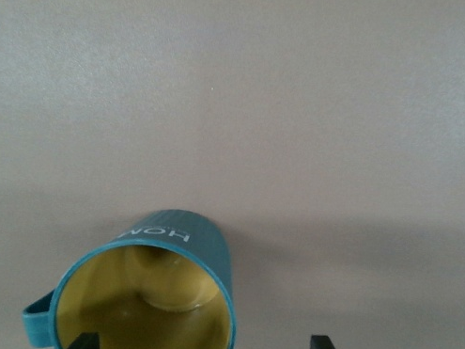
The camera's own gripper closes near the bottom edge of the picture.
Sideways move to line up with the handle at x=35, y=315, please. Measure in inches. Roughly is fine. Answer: Around 3in left.
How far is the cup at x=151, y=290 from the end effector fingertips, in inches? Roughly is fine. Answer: Around 4in, I'd say.
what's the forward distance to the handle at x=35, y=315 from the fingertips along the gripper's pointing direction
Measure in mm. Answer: 8mm.
